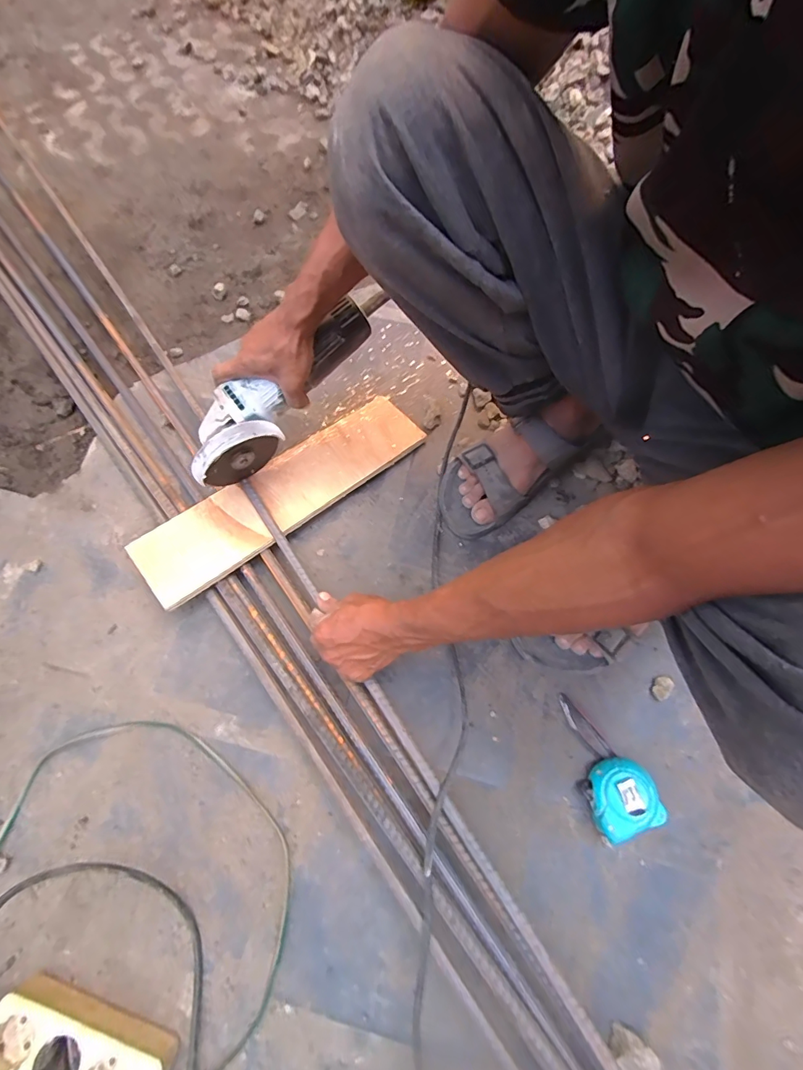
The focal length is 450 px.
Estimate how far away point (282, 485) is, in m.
0.586
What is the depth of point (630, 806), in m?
0.449
